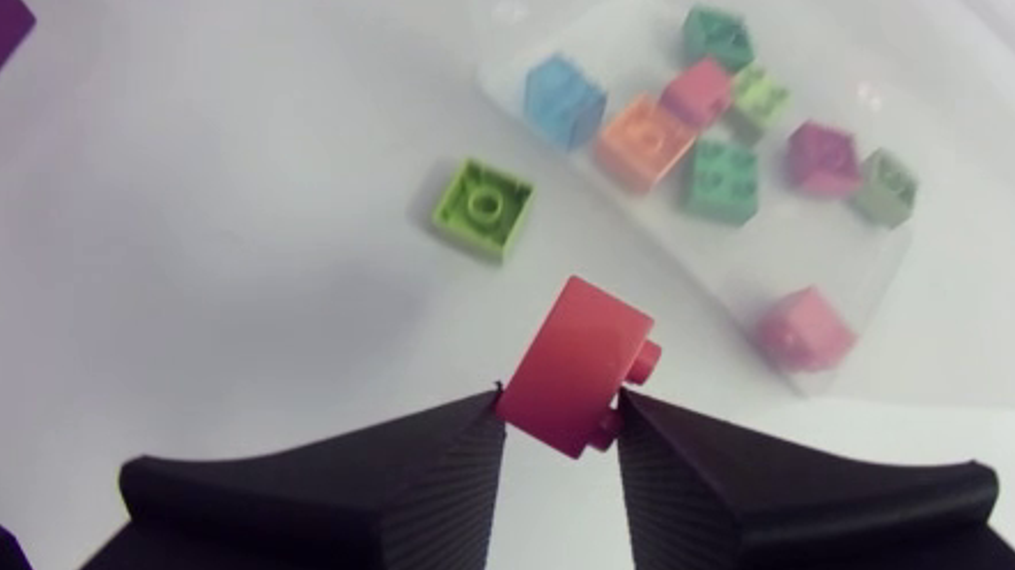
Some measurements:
For a two-finger grasp, how wide is the red duplo brick at x=582, y=359?

That'd be about 0.020 meters.

Could you estimate how far the red duplo brick at x=582, y=359 is from the camera?

The red duplo brick at x=582, y=359 sits about 0.101 meters away.

Compute the real length of the red duplo brick at x=582, y=359.

Around 0.032 meters, longest side.

